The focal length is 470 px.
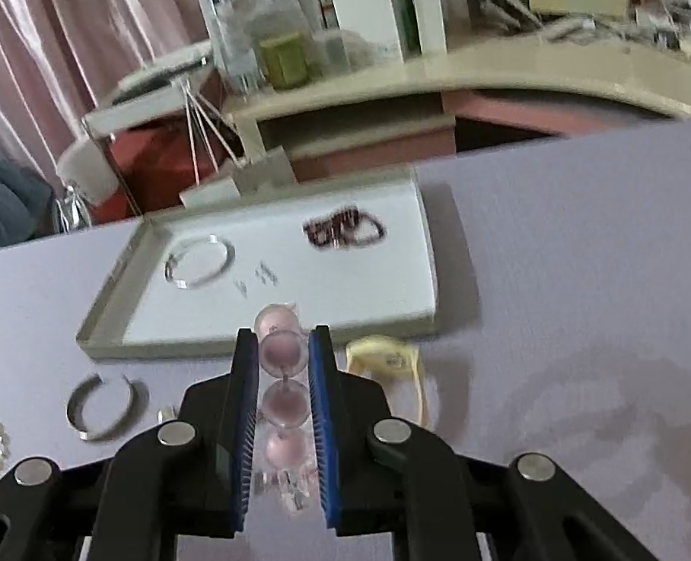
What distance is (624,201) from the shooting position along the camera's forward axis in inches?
14.71

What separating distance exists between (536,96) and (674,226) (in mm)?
441

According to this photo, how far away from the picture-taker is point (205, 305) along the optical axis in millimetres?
396

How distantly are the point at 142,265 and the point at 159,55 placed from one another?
767 mm

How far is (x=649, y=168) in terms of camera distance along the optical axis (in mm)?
396

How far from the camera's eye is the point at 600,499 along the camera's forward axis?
21.2 cm

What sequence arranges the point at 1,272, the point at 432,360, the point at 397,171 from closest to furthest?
the point at 432,360, the point at 397,171, the point at 1,272

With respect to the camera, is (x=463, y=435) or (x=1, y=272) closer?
(x=463, y=435)

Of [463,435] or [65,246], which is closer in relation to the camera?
[463,435]

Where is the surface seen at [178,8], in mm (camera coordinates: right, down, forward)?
(-382, -638, 920)

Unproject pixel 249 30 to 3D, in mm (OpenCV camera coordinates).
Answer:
(-163, -440, 734)

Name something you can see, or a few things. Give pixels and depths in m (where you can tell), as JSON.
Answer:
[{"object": "pink bead bracelet", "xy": [283, 404]}, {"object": "open silver cuff", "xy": [103, 404], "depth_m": 0.331}]

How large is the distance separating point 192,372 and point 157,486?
297 millimetres

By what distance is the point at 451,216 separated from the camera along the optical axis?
0.416 metres

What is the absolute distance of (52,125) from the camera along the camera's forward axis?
1031 mm

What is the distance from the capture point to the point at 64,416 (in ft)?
1.070

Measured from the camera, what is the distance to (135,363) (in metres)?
0.358

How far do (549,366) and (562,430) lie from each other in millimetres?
47
